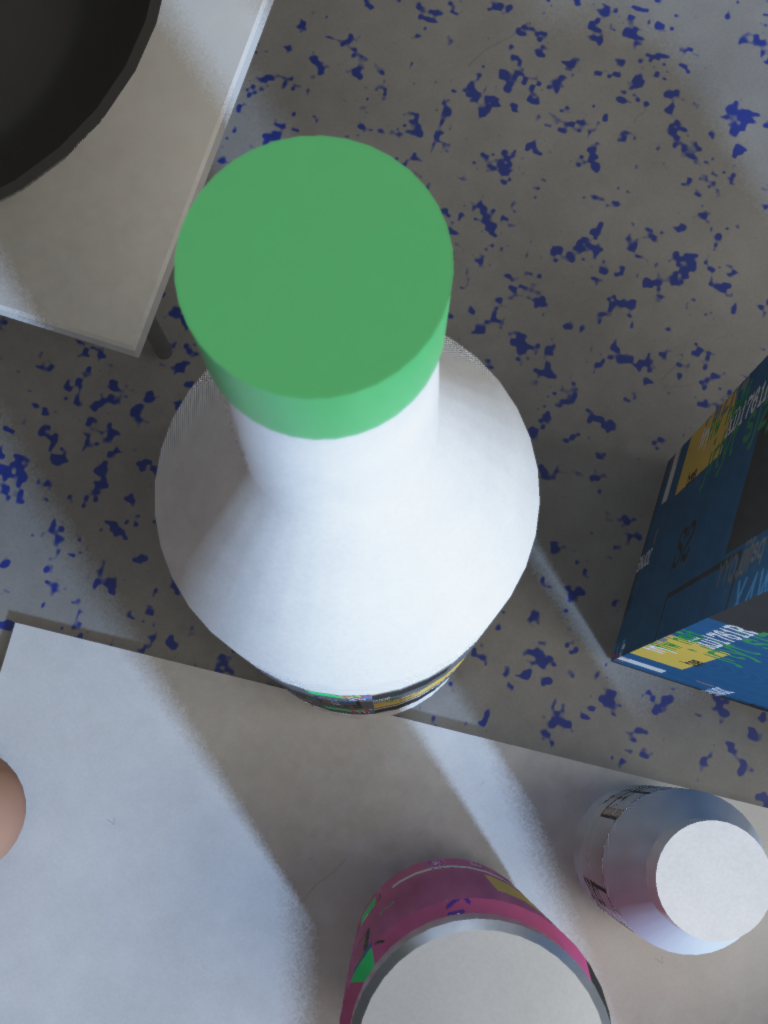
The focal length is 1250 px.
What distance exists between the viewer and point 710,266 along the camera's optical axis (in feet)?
1.496

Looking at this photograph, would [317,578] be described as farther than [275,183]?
Yes

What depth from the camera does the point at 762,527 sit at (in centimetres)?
27.2

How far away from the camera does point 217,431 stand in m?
0.206

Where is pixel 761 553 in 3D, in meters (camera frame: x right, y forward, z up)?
(0.080, 0.266, -0.009)

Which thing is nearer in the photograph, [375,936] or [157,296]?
[375,936]

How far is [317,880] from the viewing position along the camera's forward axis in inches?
16.20

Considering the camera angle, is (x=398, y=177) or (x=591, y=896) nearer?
(x=398, y=177)

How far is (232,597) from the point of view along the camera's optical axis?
8.88 inches

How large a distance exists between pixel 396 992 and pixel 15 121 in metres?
0.257

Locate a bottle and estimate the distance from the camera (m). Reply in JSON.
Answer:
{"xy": [337, 434], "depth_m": 0.146}

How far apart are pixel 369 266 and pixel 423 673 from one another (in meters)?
0.134

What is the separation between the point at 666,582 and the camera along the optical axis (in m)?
0.368

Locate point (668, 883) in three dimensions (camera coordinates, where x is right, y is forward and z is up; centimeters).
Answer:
(7.3, 32.1, -9.5)

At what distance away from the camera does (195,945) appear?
1.337ft

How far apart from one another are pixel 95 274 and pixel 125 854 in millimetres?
190

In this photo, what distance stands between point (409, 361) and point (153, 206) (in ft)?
0.811

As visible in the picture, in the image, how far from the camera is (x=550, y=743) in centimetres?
42.3
